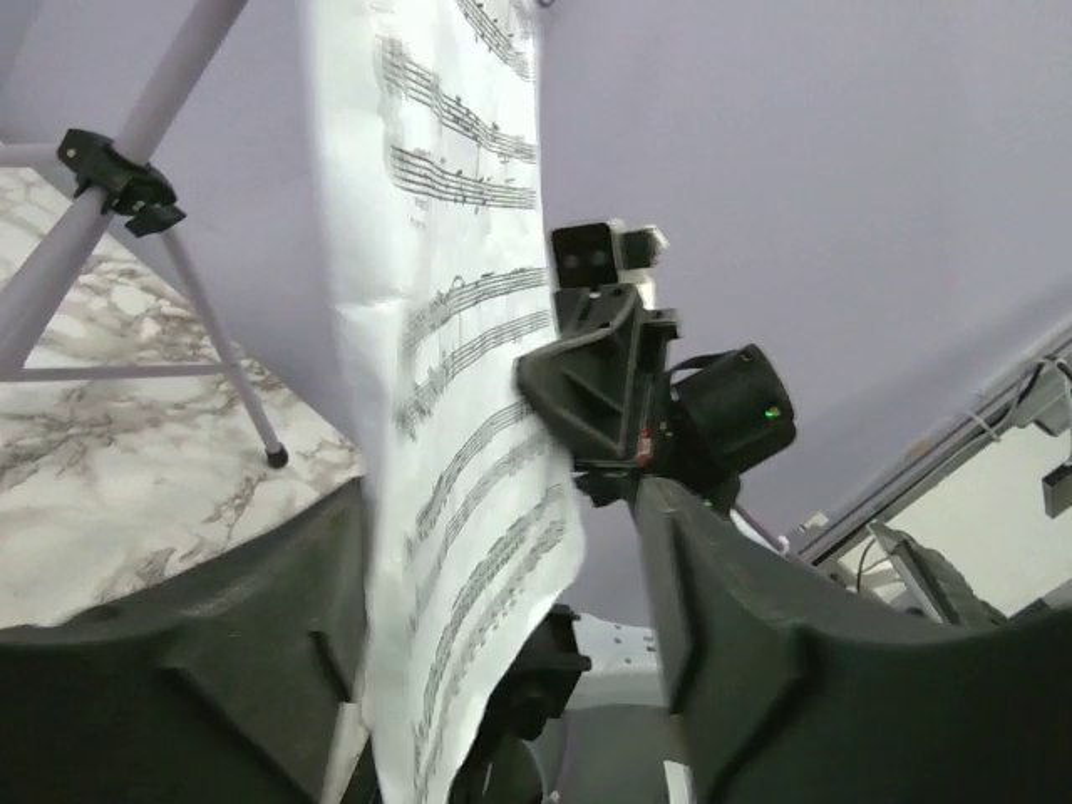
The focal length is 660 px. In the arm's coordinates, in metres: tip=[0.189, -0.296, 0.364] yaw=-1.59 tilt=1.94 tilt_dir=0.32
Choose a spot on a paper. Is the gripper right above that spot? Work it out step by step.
Paper: pixel (422, 82)
Spot straight below the gripper: (418, 588)
Offset right in the image ≈ -0.074 m
Offset up in the image ≈ 0.044 m
Image right, in the arm's axes = (cos(yaw), sin(yaw)) = (cos(-1.59), sin(-1.59)) = (-0.019, -1.000)
Image up, in the arm's axes = (-sin(yaw), cos(yaw)) = (1.000, -0.019)
Move = offset right · image right + offset up · image up = -0.074 · (-0.019, -1.000) + 0.044 · (1.000, -0.019) = (0.045, 0.073) m
Target = tip + move = (0.189, -0.296) + (0.045, 0.073) = (0.234, -0.223) m
Distance to move = √(0.045² + 0.073²) = 0.086 m
Lined up (within 0.02 m)? 0.086 ≥ 0.02, so no
